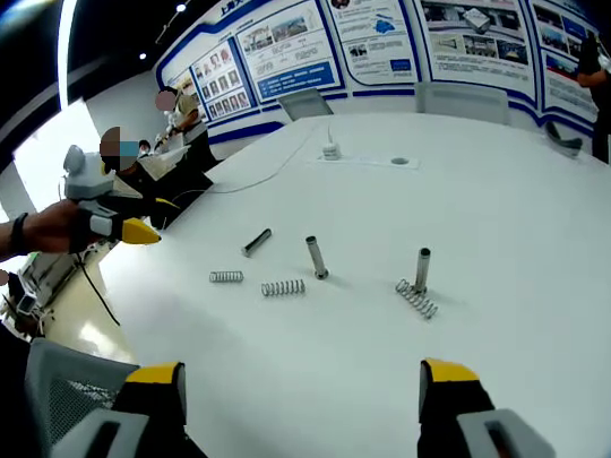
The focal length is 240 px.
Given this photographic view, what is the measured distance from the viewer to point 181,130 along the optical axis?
205.8 cm

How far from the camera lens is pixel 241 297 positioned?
11.41 inches

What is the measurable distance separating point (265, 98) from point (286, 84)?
1.311 ft

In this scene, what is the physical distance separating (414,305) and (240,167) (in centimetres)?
68.6

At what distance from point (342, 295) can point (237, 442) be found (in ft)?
0.628

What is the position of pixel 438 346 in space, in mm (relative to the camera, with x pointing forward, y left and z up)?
(175, -124, -105)

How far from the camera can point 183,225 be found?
52.3 cm

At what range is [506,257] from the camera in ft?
0.733

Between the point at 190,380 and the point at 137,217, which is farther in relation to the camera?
the point at 137,217

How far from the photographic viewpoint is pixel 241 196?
0.552 m

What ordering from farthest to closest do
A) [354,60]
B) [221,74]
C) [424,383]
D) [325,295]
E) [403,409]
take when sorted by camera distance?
[221,74], [354,60], [325,295], [403,409], [424,383]

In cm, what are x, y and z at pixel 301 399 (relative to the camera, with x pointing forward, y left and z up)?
(17.0, 0.3, -14.9)

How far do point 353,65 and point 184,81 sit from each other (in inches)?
113.22

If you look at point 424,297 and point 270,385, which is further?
point 424,297

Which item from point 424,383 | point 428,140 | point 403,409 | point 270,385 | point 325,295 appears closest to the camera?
point 424,383

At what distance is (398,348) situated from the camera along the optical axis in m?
0.186

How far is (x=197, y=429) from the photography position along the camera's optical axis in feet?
0.505

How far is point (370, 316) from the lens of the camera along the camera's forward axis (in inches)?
8.85

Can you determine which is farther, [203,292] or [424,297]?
[203,292]

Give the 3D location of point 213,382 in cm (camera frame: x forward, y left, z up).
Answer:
(19.8, 9.8, -15.9)

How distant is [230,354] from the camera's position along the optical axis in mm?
224

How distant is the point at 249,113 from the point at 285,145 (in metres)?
2.549

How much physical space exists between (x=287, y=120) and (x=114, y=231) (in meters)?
2.822
